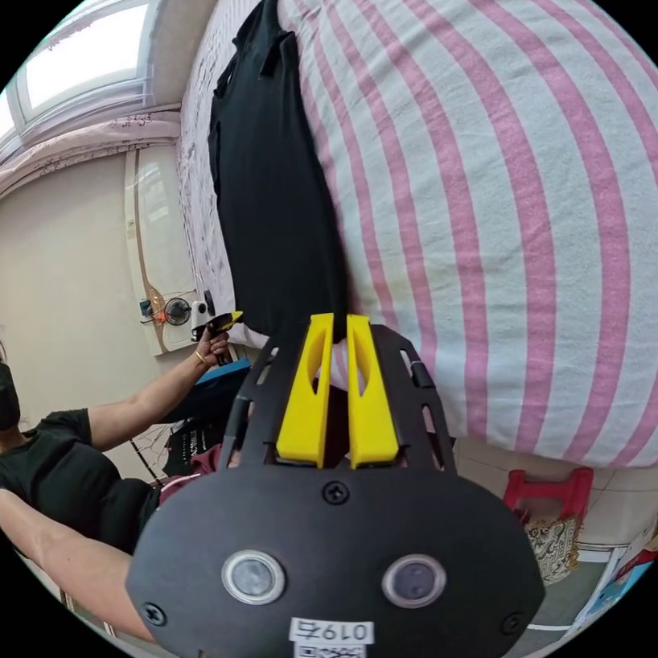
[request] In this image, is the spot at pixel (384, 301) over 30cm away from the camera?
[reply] no
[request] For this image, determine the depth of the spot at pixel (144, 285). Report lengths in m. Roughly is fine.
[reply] The distance between the lens and the spot at pixel (144, 285) is 1.58m.
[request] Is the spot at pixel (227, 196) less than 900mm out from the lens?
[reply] yes
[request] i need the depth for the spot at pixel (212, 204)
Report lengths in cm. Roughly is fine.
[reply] The spot at pixel (212, 204) has a depth from the camera of 74cm.
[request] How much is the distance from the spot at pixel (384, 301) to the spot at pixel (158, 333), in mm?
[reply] A string stretched from the spot at pixel (384, 301) to the spot at pixel (158, 333) would measure 2039mm.
